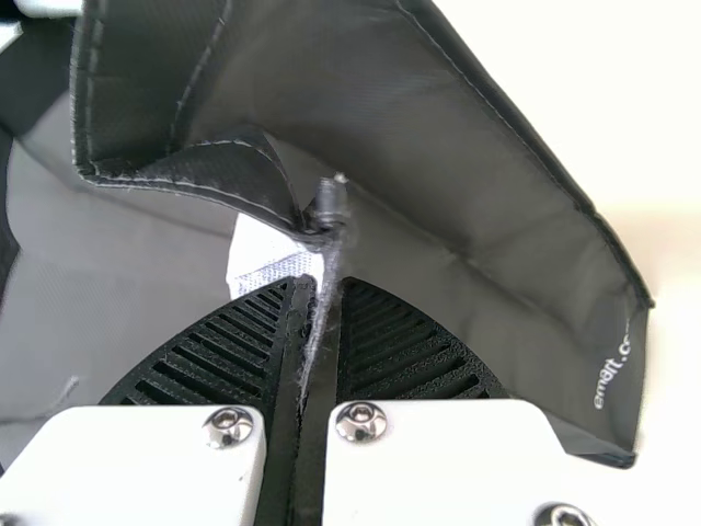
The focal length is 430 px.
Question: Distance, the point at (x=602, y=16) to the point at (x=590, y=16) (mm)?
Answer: 9 millimeters

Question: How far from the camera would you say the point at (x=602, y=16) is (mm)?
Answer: 331 millimeters

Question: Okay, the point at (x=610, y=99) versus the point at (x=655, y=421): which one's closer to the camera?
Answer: The point at (x=655, y=421)

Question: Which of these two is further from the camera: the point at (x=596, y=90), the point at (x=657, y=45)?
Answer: The point at (x=596, y=90)

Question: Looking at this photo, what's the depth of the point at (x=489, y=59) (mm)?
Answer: 428 millimeters

